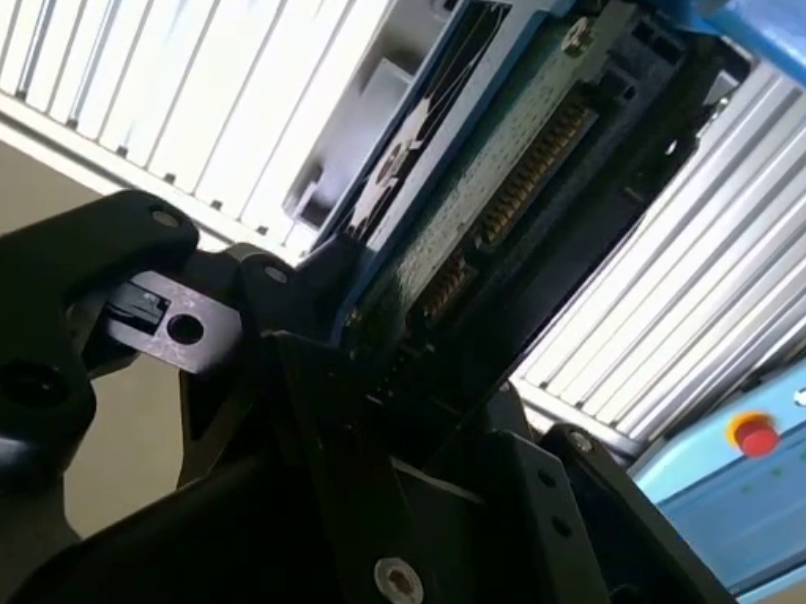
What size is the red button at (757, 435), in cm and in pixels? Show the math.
Physical size ~ 3.1 cm
Opposite edges: (742, 451), (770, 423)
Apparent size = sqrt((770 - 742)**2 + (451 - 423)**2) = 40 px
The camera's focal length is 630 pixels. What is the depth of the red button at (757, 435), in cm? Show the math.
Depth = focal length * physical size / apparent size = 630 * 3.1 / 40 = 48.8 cm
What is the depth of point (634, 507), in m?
0.108
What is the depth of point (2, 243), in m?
0.087
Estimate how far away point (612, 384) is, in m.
0.539
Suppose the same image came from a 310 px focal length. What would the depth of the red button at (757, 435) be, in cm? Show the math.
Depth = focal length * physical size / apparent size = 310 * 3.1 / 40 = 24.0 cm
